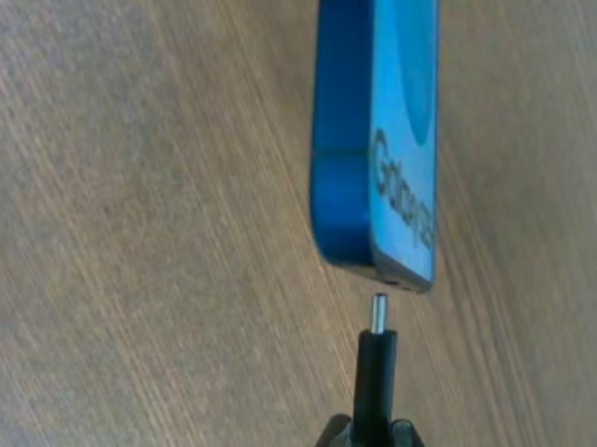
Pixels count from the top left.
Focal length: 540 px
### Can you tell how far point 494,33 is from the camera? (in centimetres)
33 centimetres

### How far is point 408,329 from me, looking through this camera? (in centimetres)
30 centimetres

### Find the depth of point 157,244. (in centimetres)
25 centimetres

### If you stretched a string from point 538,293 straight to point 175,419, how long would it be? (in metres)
0.23 metres

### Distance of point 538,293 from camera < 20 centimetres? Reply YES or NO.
NO

